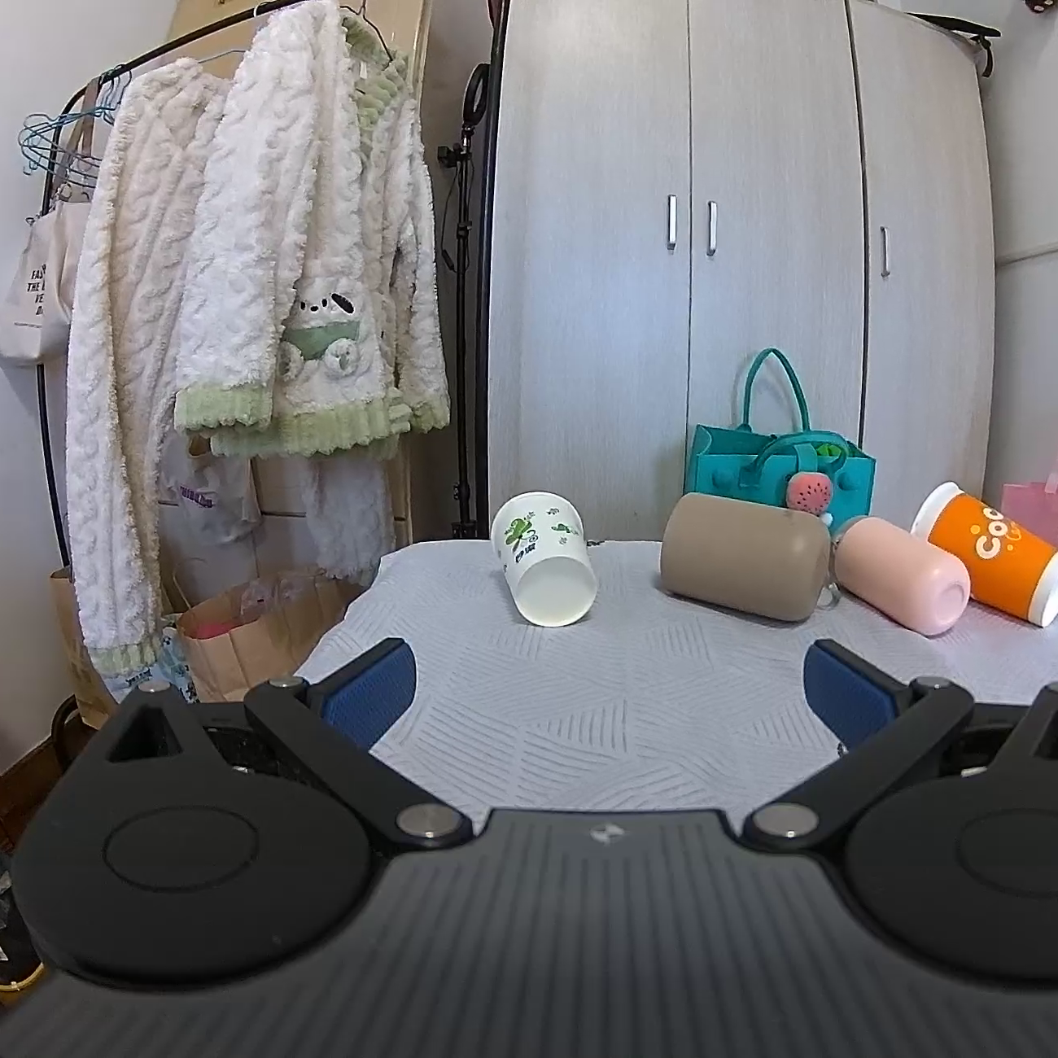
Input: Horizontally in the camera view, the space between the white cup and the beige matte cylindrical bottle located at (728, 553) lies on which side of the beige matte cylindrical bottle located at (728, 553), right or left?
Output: Left
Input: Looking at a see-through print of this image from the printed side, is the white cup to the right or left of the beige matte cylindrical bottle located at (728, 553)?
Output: Left
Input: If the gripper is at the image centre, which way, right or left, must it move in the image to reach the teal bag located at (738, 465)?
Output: Right
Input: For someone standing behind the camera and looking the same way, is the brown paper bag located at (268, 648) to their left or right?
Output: Left
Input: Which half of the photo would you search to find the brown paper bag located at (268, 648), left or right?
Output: Left
